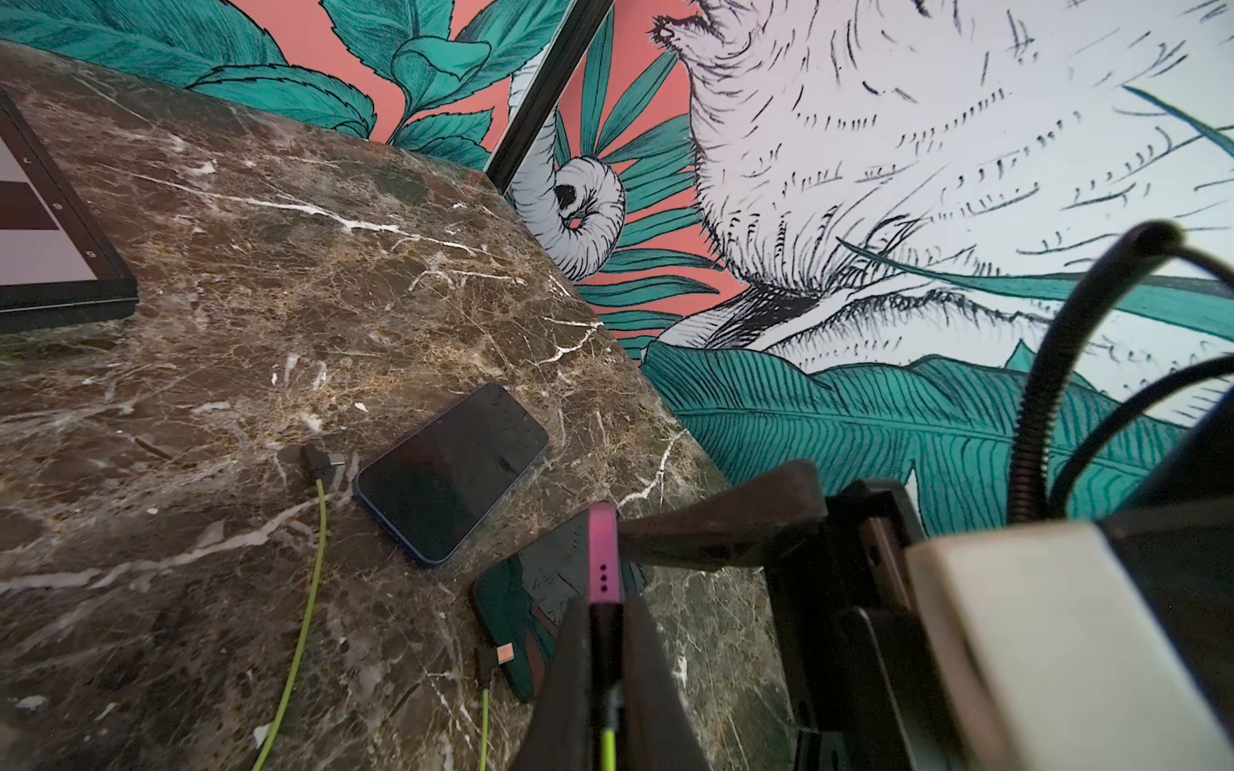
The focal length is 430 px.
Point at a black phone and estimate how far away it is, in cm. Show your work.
Location: (434, 486)
Opposite edges: (419, 430), (492, 508)
Size in the image = √((492 - 419)² + (508 - 430)²) = 107 px
Actual size ≈ 7.0 cm
Distance = focal length × actual size / size in the image = 430 × 7.0 / 107 = 28.1 cm
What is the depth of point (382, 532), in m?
0.25
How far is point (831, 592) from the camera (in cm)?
14.9
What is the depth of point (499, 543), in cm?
29.1
